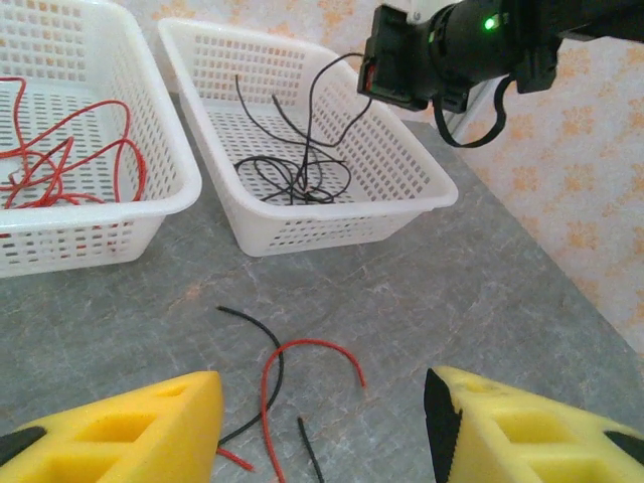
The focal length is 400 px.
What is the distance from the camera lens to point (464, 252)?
0.553 m

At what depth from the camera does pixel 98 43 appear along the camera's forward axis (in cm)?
46.0

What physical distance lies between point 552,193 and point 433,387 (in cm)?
72.0

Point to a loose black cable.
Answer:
(281, 368)

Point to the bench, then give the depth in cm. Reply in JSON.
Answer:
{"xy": [483, 302], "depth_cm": 49.3}

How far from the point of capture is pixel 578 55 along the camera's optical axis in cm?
63.4

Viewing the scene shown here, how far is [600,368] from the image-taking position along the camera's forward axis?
0.488 metres

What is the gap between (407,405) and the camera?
35.8 centimetres

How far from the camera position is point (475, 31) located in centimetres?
24.7

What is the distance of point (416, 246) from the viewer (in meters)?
0.521

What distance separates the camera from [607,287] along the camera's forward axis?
62.3 cm

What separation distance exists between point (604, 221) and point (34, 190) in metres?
0.760

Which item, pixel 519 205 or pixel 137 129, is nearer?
pixel 137 129

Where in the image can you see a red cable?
[306, 341]

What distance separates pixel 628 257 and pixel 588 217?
0.082 metres

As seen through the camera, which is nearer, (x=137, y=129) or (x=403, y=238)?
(x=137, y=129)

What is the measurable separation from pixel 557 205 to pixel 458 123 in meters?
0.265

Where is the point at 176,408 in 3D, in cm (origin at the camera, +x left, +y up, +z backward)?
(2.6, -3.0, -7.2)

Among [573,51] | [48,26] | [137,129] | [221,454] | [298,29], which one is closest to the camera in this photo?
[221,454]

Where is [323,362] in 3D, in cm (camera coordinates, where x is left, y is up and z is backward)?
(-0.6, -10.8, -35.7)
